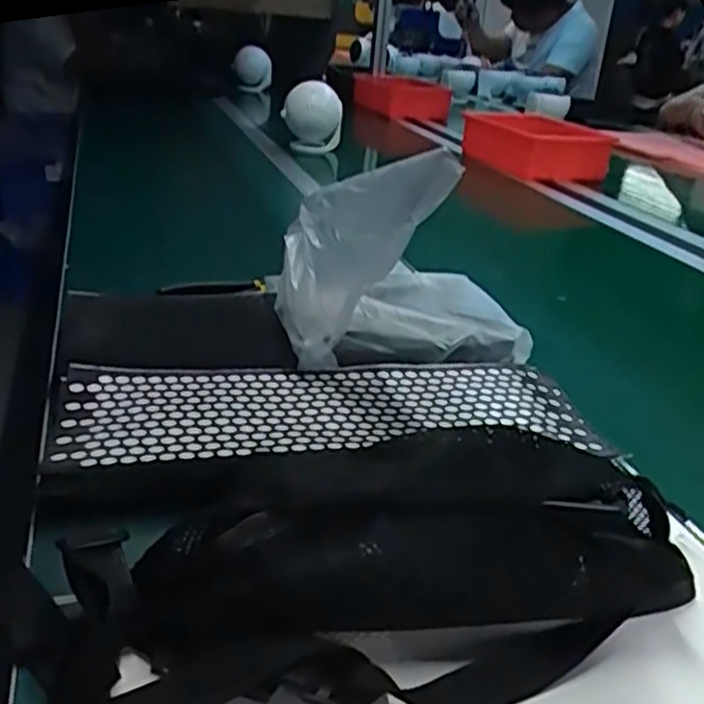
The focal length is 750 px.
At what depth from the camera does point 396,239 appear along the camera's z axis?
50.0 centimetres

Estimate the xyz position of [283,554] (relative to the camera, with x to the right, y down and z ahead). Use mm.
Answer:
(-31, 92, 342)

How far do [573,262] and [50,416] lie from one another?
4.195ft

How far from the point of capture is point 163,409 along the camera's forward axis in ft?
1.688

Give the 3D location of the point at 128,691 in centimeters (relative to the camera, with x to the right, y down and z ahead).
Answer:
(-9.3, 14.2, 31.3)

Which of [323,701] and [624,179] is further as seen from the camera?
[624,179]

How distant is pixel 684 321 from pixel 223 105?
129.2 cm

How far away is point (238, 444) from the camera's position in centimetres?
47.7

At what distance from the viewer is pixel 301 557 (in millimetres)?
346

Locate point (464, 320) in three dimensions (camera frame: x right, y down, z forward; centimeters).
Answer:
(9.8, -2.7, 65.3)

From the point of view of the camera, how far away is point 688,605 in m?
0.407

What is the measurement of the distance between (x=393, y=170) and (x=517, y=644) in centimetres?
31.9

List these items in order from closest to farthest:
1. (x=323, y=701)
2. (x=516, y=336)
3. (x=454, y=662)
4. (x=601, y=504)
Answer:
(x=323, y=701) < (x=454, y=662) < (x=601, y=504) < (x=516, y=336)

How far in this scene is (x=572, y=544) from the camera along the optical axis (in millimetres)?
393

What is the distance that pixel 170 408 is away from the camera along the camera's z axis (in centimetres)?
51.7

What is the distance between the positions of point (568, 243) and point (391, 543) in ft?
4.203

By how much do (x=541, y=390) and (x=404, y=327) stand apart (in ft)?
0.404

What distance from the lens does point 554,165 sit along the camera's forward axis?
1.405m

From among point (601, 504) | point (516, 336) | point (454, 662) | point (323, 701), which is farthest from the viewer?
point (516, 336)

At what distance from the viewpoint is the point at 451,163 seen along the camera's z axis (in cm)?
46.7

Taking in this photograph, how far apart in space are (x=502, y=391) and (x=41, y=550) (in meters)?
0.338

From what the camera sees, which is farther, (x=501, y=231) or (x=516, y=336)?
(x=501, y=231)

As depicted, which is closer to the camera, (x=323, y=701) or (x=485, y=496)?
(x=323, y=701)
